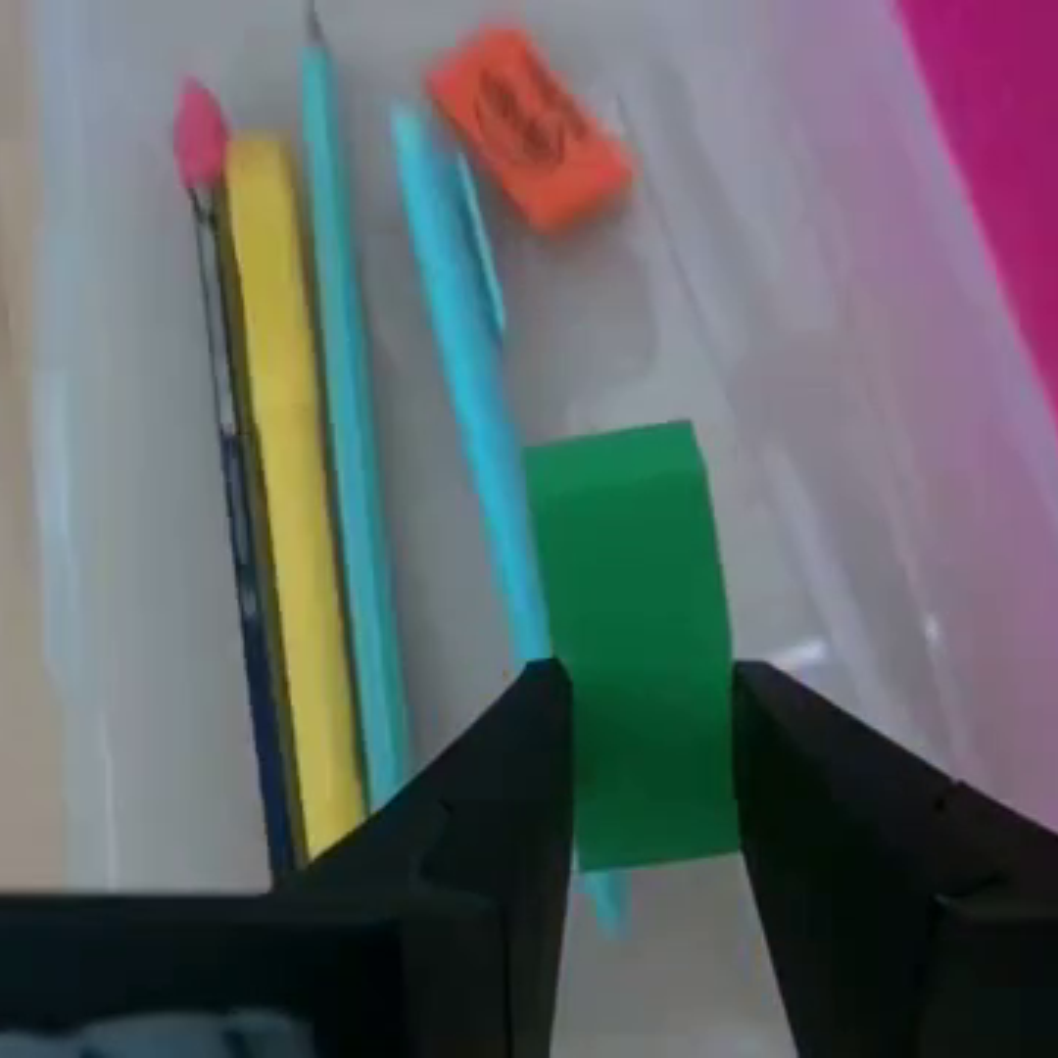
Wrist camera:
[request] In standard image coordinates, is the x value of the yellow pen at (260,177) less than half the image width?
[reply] Yes.
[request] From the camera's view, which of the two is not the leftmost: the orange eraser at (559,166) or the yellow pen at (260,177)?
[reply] The orange eraser.
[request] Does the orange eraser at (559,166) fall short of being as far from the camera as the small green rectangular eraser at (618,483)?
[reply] No.
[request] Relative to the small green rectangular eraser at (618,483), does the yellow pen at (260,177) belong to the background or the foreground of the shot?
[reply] The background.
